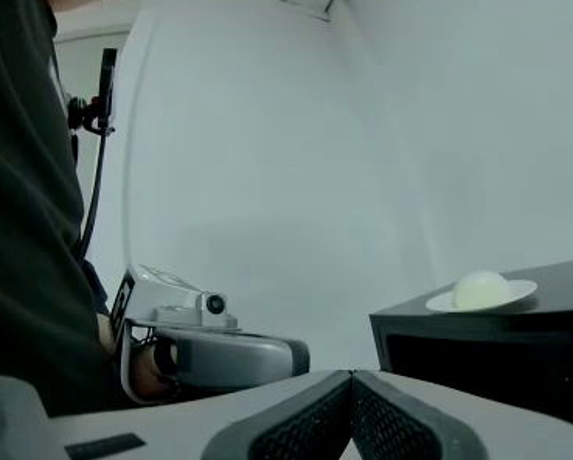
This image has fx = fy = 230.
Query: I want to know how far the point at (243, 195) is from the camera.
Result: 0.756 m
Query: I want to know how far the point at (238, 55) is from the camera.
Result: 0.942 m
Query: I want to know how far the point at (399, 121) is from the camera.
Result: 0.843 m
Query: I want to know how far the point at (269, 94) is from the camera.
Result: 0.913 m
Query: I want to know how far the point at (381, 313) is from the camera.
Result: 0.363 m
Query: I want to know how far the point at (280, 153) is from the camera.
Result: 0.837 m
